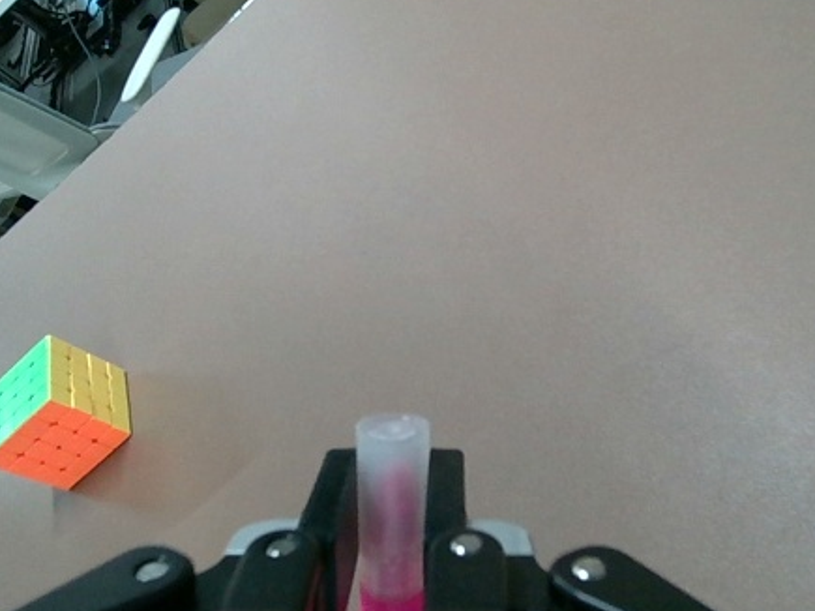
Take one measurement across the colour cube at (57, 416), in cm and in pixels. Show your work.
Real size ~ 8.3 cm
Opposite edges: (36, 481), (80, 349)
Size in the image = sqrt((80 - 36)**2 + (481 - 349)**2) = 139 px
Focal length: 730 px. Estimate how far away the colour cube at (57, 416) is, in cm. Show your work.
Distance from the camera = focal length * real size / size in the image = 730 * 8.3 / 139 = 43.6 cm
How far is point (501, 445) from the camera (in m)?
0.310
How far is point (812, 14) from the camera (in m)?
0.333
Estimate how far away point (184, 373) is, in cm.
46.0
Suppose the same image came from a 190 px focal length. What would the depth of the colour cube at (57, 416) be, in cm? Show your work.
Distance from the camera = focal length * real size / size in the image = 190 * 8.3 / 139 = 11.3 cm
